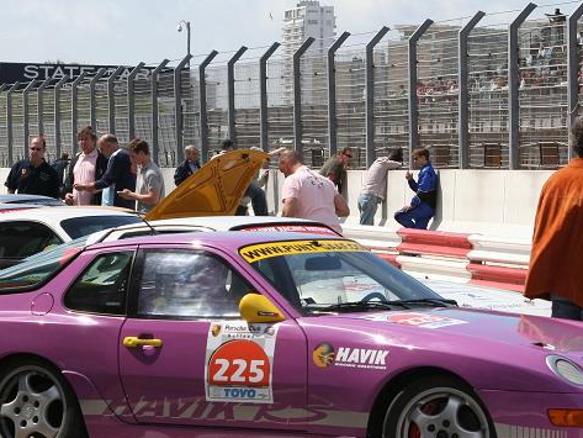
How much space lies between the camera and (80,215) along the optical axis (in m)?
14.4

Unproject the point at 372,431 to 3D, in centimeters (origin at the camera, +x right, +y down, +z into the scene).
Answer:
(36, 95, 788)

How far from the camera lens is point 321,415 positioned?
796 centimetres

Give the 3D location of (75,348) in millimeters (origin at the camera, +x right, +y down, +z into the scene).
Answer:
(-1066, 640, 8703)

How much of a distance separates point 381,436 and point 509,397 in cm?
69

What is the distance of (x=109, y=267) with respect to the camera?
29.3ft

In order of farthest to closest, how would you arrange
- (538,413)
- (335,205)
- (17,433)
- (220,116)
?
1. (220,116)
2. (335,205)
3. (17,433)
4. (538,413)

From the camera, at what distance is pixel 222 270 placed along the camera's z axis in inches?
337

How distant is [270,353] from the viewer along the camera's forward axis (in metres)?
8.14

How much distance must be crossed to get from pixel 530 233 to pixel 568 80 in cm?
203

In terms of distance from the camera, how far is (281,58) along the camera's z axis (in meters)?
29.3

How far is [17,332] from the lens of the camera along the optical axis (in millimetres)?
8900

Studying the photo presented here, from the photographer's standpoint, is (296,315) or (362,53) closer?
(296,315)

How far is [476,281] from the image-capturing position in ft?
65.8

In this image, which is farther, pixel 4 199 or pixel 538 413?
pixel 4 199

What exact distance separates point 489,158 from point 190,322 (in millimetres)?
16228

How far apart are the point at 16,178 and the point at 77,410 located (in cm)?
1549

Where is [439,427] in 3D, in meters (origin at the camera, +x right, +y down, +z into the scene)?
(0.64, 0.90, 7.68)

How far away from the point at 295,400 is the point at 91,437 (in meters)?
1.22

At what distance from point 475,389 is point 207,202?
32.9 feet

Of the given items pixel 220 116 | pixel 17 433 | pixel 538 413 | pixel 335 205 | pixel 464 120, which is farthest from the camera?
pixel 220 116

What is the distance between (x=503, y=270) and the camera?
63.7 feet
